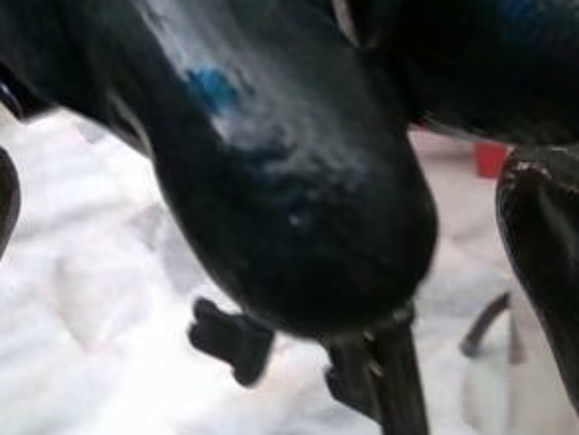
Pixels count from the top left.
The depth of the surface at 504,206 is 9.8 centimetres.
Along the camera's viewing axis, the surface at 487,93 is 8.5 centimetres out.
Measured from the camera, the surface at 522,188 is 9.3 centimetres away.
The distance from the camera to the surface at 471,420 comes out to 100.4 centimetres.
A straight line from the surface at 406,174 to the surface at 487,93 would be 2.4 centimetres long.
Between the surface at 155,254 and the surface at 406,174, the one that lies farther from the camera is the surface at 155,254.
